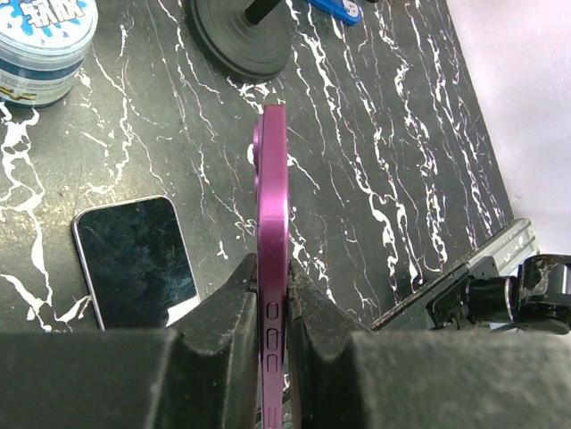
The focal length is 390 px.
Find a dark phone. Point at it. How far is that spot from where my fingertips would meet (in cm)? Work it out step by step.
Where the fingertips would meet: at (272, 264), depth ~ 14.9 cm
Dark phone: at (128, 237), depth ~ 26.8 cm
Ahead = object depth - fingertip depth = 26.8 - 14.9 = 11.9 cm
Right of the fingertips ~ -10.2 cm
Down from the fingertips ~ -0.4 cm
Total distance = sqrt(ahead**2 + right**2 + down**2) = sqrt(11.9**2 + (-10.2)**2 + (-0.4)**2) = 15.7 cm
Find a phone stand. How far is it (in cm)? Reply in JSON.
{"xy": [239, 29], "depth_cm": 35.3}
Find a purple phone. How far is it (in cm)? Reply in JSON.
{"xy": [270, 145], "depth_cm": 11.4}
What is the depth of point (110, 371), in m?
0.031
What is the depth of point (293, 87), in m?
0.410
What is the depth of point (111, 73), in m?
0.290
